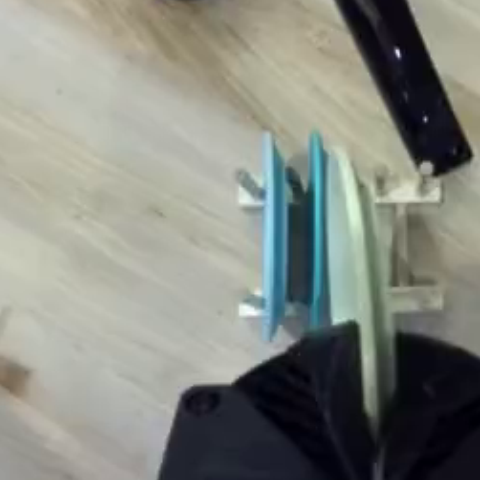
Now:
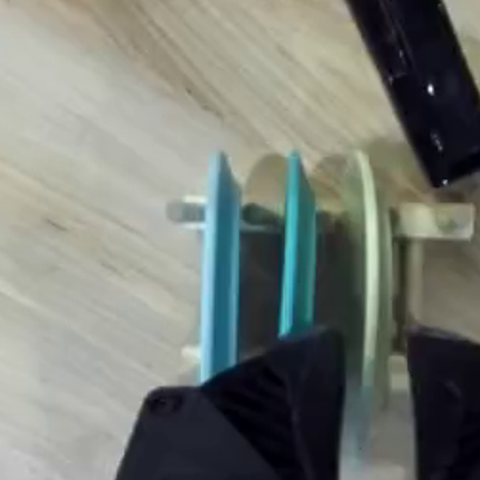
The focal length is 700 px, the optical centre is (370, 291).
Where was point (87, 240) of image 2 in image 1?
[178, 222]
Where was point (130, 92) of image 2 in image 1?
[212, 120]
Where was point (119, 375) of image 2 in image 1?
[198, 320]
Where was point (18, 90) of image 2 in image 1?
[134, 120]
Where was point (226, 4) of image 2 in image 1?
[280, 61]
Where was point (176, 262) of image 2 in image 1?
[241, 236]
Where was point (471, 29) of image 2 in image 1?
[448, 75]
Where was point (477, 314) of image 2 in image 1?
[458, 271]
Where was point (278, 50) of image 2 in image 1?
[315, 90]
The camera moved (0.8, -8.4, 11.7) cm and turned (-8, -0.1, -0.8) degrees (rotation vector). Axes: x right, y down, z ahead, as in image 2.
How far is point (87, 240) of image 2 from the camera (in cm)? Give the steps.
In image 1: (178, 222)
Lens distortion: small
With the camera's turn undone = (178, 222) rotated by (8, 0.1, 0.8) degrees = (176, 119)
Disparity in y = 119 − 240 = -121 px
Pixels from centre = 119 − 291 = -172 px
Depth = (focal length × move down − pixels from centre × move ahead) ÷ disparity = (700 × (-8.4) − (-172) × 11.7) ÷ (-121) = (-5880 − (-2012.4)) ÷ (-121) = -3867.6 ÷ (-121) = 32.0 cm
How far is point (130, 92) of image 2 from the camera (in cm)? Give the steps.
In image 1: (212, 120)
Lens distortion: small
With the camera's turn undone = (212, 120) rotated by (8, 0.1, 0.8) degrees = (209, 10)
Disparity in y = 10 − 92 = -82 px
Pixels from centre = 10 − 291 = -281 px
Depth = (focal length × move down − pixels from centre × move ahead) ÷ disparity = (700 × (-8.4) − (-281) × 11.7) ÷ (-82) = (-5880 − (-3287.7)) ÷ (-82) = -2592.3 ÷ (-82) = 31.6 cm
